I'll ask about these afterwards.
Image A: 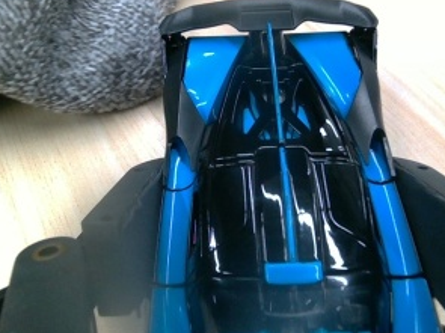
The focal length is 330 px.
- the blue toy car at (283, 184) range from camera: 7.3 cm
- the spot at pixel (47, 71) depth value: 11.7 cm
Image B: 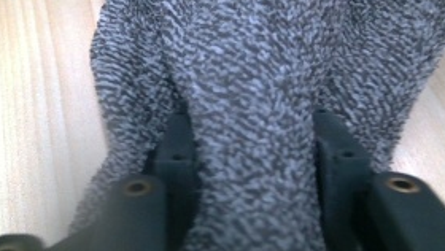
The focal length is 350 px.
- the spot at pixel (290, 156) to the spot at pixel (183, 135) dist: 2.6 cm
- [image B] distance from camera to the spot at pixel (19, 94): 13.2 cm
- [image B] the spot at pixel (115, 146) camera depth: 9.6 cm
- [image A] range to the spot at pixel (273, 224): 7.0 cm
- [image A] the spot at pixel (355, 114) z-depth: 7.9 cm
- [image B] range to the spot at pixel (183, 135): 8.5 cm
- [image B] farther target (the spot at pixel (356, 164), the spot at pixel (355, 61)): The spot at pixel (355, 61)
